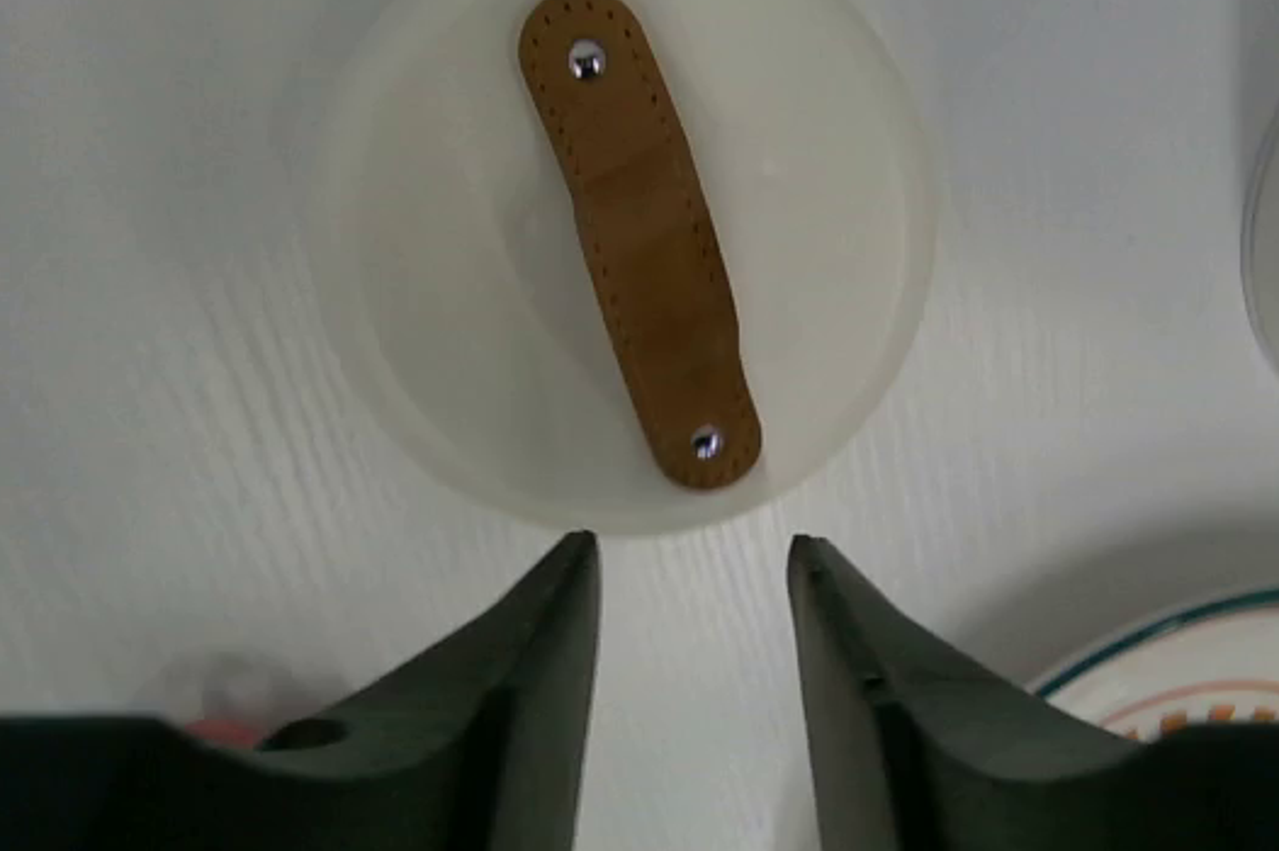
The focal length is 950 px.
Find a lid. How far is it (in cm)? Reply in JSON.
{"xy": [468, 331], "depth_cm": 17.4}
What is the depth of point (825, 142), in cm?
17.6
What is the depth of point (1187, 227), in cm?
19.5
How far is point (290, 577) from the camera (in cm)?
18.3
